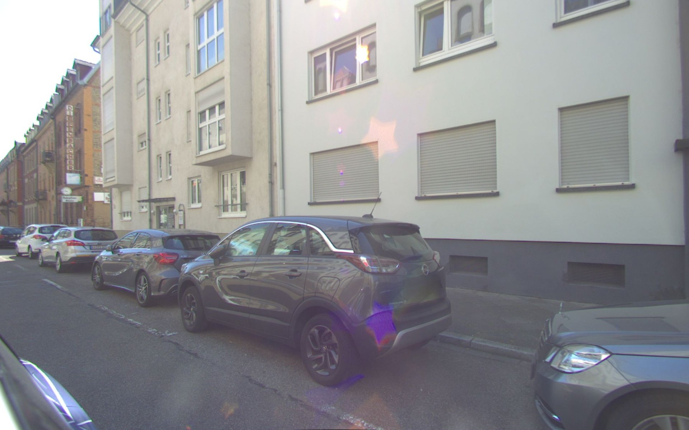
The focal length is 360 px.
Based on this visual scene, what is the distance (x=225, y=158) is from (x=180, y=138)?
208 inches

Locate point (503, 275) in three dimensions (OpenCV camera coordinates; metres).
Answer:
(3.09, 1.12, 6.73)

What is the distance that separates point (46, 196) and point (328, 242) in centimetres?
4775

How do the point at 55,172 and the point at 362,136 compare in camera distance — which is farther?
the point at 55,172

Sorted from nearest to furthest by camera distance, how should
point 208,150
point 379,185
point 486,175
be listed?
point 486,175 → point 379,185 → point 208,150

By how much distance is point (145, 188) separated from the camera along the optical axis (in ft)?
60.9

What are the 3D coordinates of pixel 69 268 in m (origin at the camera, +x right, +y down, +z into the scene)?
(-8.64, 1.72, 11.48)

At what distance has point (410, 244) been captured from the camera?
4204 mm

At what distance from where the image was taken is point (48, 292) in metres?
8.22

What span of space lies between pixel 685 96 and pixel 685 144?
2.24ft

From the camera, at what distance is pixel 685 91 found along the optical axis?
516cm

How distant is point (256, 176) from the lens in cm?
1165

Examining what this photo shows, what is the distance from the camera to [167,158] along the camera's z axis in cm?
1682

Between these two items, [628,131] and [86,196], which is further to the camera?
[86,196]

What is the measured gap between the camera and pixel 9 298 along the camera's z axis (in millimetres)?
7450

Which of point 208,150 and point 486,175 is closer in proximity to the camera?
point 486,175

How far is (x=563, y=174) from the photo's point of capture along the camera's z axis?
616 cm

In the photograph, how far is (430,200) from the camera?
767cm

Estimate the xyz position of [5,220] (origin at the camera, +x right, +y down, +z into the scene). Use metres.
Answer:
(-60.09, 1.22, 64.46)

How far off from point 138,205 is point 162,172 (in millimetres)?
3681

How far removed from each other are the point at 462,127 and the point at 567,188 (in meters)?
2.32

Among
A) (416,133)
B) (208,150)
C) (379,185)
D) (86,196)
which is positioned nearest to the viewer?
(416,133)

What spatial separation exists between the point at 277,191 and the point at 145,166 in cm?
1129
